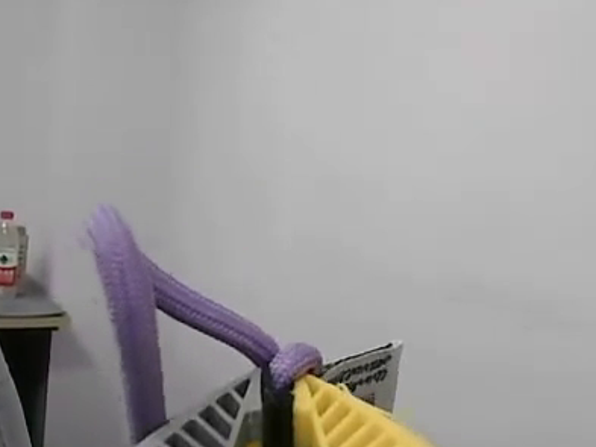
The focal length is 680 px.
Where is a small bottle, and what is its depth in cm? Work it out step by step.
Location: (5, 247)
Edge pixels: (3, 211), (3, 296)
Apparent size = 296 − 211 = 85 px
Physical size ≈ 22.6 cm
Depth = focal length × physical size / apparent size = 680 × 22.6 / 85 = 180.8 cm
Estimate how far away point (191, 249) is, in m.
1.464
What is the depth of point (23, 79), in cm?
179.7
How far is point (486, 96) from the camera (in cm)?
91.2
